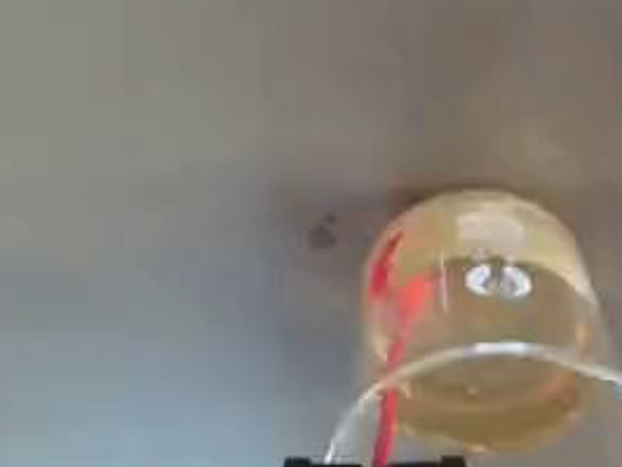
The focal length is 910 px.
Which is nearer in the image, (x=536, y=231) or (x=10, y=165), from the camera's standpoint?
(x=536, y=231)

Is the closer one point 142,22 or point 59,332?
point 142,22

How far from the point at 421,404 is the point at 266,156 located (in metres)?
0.086

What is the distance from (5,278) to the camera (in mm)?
305

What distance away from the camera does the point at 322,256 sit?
0.289 meters

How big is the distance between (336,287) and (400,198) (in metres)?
0.039

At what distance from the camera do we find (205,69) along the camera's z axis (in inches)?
10.30

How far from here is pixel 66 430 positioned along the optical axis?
336 millimetres

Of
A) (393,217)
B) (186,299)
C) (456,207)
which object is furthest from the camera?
(186,299)

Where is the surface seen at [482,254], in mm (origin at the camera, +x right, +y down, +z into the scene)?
(44, 5, 227)

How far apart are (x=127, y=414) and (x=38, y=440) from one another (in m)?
0.036

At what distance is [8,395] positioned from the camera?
330 millimetres

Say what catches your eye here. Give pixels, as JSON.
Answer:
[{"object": "measuring cup", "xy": [482, 355]}]

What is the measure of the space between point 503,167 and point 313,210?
59 millimetres

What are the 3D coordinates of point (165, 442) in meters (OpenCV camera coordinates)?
(-0.051, 0.075, 0.335)

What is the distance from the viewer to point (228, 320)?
1.000 ft

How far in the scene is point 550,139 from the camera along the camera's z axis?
26.1 cm

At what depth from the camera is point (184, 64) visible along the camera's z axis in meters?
0.261
